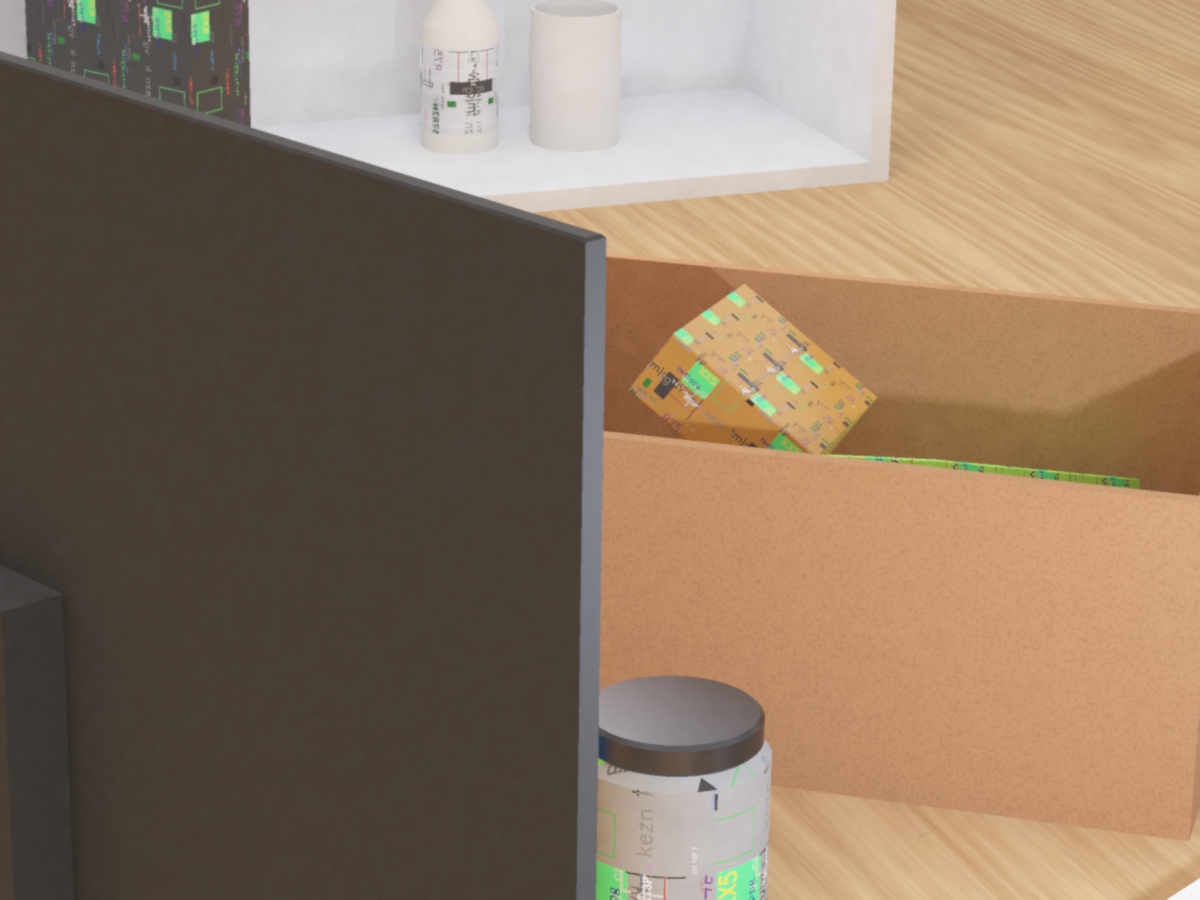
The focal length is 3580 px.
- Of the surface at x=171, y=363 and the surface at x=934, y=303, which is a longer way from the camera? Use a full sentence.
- In this photo, of the surface at x=171, y=363 and the surface at x=934, y=303, the more distant one is the surface at x=934, y=303.
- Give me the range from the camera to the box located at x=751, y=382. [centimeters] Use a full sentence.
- From the viewpoint of this photo, the box located at x=751, y=382 is 179 centimeters away.
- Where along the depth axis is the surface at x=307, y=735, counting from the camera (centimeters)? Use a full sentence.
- The surface at x=307, y=735 has a depth from the camera of 114 centimeters.
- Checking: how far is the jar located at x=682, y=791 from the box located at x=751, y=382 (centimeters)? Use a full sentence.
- The distance separating the jar located at x=682, y=791 and the box located at x=751, y=382 is roughly 31 centimeters.
